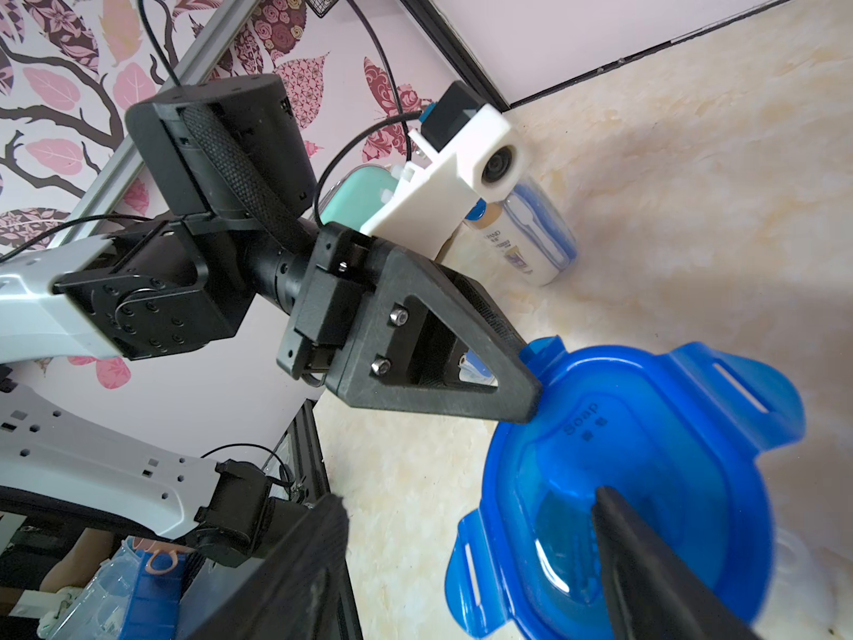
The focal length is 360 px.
What direction, left or right, puts the gripper in line with the blue lid at column 658, row 428?

Right

